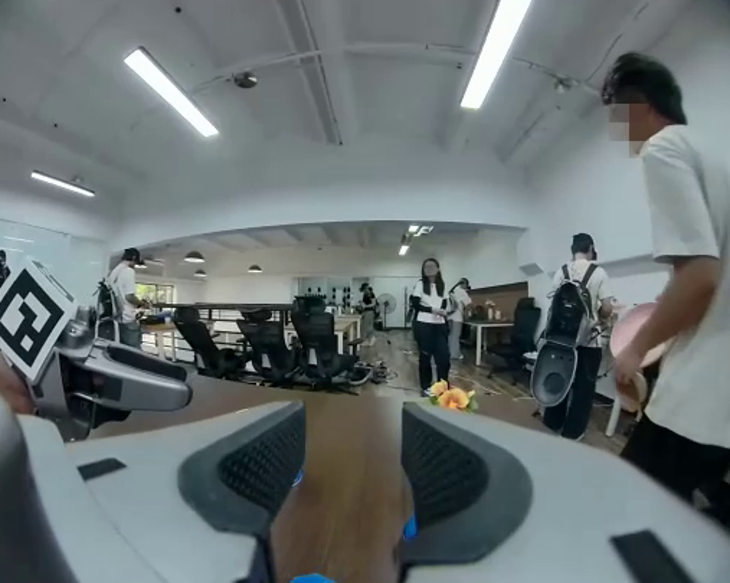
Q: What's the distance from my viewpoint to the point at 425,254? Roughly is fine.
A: It's about 484 centimeters away.
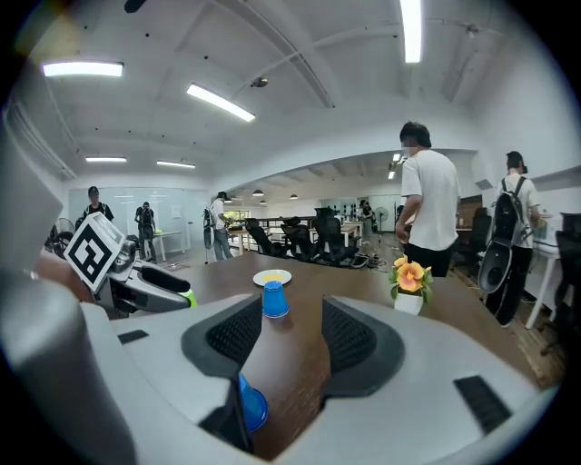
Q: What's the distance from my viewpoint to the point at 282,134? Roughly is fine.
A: It's about 301 centimeters away.
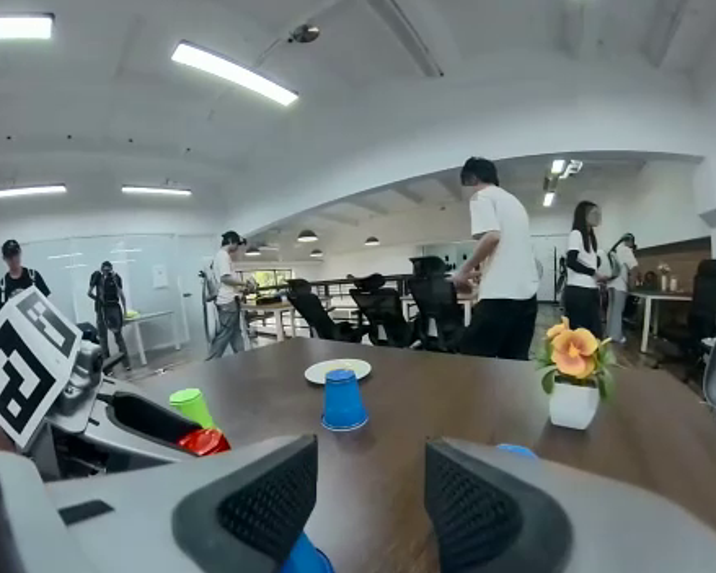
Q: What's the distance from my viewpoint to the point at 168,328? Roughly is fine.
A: It's about 443 centimeters away.
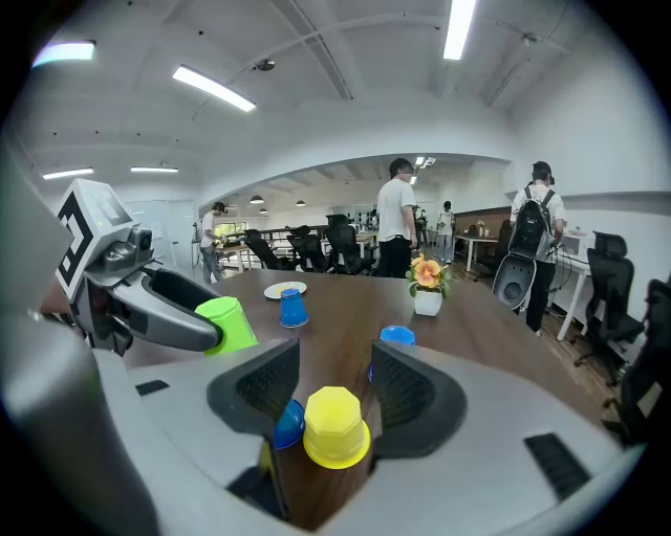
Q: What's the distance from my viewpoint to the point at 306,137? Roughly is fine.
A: It's about 251 centimeters away.
